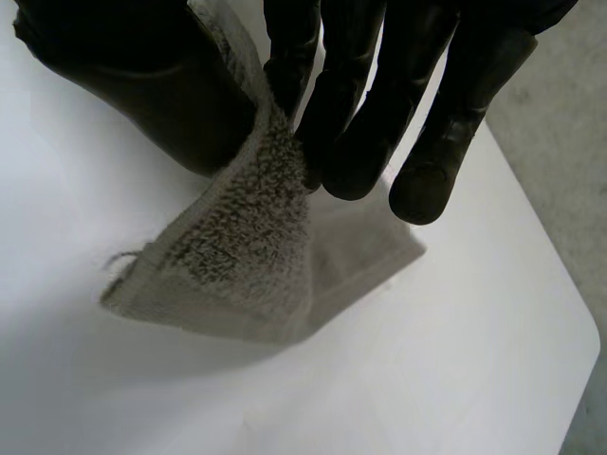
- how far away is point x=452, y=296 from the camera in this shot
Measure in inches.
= 17.5
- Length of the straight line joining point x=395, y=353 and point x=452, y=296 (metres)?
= 0.130
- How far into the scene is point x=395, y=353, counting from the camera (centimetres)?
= 36.0
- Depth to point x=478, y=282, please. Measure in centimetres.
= 48.6
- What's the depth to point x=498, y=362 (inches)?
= 17.8
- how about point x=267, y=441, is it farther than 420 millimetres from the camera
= Nope
